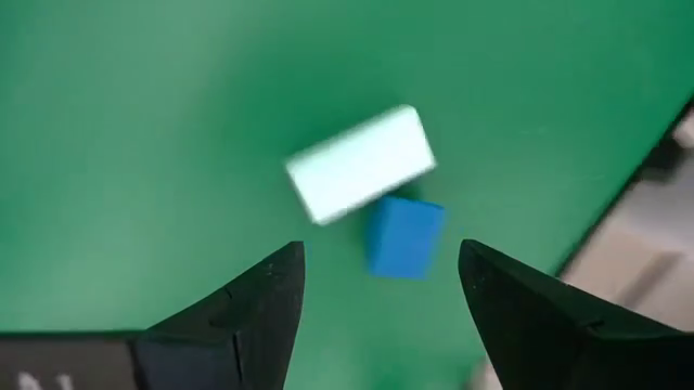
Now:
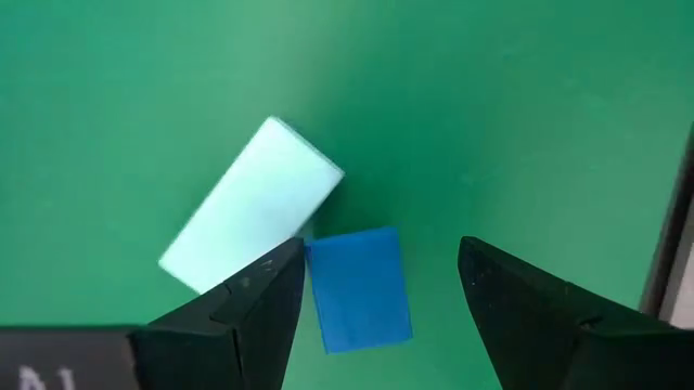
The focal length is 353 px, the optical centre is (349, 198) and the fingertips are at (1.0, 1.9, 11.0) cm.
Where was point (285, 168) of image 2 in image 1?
[404, 148]
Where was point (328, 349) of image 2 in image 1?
[374, 268]
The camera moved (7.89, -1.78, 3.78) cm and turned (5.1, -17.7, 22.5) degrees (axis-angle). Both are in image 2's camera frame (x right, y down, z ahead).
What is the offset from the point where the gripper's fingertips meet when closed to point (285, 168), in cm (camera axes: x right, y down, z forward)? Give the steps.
Match in image 1: (404, 148)
Lens distortion: small
With the camera's turn undone = (404, 148) rotated by (-5.1, 17.7, -22.5) degrees = (501, 135)
Disparity in x = 501 - 285 = 216 px
Pixels from centre = 501 - 349 = 152 px
Depth = (focal length * move right - pixels from centre * move ahead) / disparity = (353 * 7.89 - 152 * 3.78) / 216 = (2785.17 - 574.56) / 216 = 2210.61 / 216 = 10.2 cm
Right of the camera = (x - centre x) * depth / focal length = (285 - 349) * 10.2 / 353 = -1.8 cm
Down from the camera = (y - centre y) * depth / focal length = (168 - 198) * 10.2 / 353 = -0.9 cm
From the fingertips = (right, down, depth) - fingertips = (-1.8, -0.9, 10.2) - (1.0, 1.9, 11.0) = (-2.8, -2.8, -0.8) cm
If I closed now, would that point be between the fingertips? no
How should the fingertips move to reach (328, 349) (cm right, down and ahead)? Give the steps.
Match in image 1: (374, 268)
Lens distortion: small
With the camera's turn undone = (374, 268) rotated by (-5.1, 17.7, -22.5) degrees = (524, 269)
Disparity in x = 524 - 328 = 196 px
Pixels from centre = 524 - 349 = 175 px
Depth = (focal length * move right - pixels from centre * move ahead) / disparity = (353 * 7.89 - 175 * 3.78) / 196 = (2785.17 - 661.5) / 196 = 2123.67 / 196 = 10.8 cm
Right of the camera = (x - centre x) * depth / focal length = (328 - 349) * 10.8 / 353 = -0.6 cm
Down from the camera = (y - centre y) * depth / focal length = (349 - 198) * 10.8 / 353 = 4.6 cm
From the fingertips = (right, down, depth) - fingertips = (-0.6, 4.6, 10.8) - (1.0, 1.9, 11.0) = (-1.6, 2.7, -0.2) cm
If I closed now, would that point be between the fingertips? no
